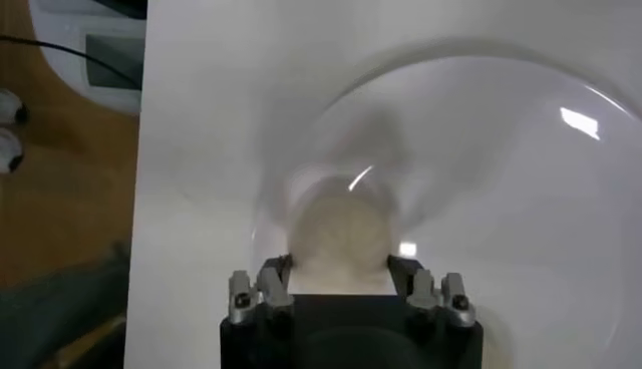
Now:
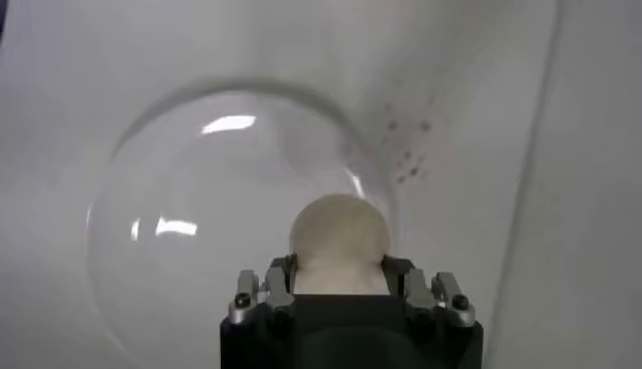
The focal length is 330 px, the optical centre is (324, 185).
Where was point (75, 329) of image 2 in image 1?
out of view
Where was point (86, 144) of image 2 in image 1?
[238, 191]
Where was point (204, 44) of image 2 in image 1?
[361, 48]
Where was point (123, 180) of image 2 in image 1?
[284, 232]
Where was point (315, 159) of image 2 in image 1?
[527, 181]
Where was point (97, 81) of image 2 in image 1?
[244, 115]
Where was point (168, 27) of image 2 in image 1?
[316, 36]
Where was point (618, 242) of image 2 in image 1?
out of view
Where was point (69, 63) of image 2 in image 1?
[214, 99]
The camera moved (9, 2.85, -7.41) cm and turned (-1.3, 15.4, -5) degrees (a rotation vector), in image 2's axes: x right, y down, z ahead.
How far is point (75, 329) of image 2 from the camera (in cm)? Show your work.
Same point in image 1: out of view, so can't triangulate
Depth by eye ≈ 32.4 cm
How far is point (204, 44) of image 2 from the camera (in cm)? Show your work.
Same point in image 1: (361, 48)
Lens distortion: small
With the camera's turn undone = (361, 48) rotated by (1.3, -15.4, 5) degrees = (284, 39)
Shift in x = 284 - 204 = 80 px
Pixels from centre = 284 - 324 = -40 px
Depth = (focal length × move right - pixels from centre × move ahead) / shift = (330 × 9 - (-40) × (-7.41)) / 80 = (2970 - 296.4) / 80 = 2673.6 / 80 = 33.4 cm
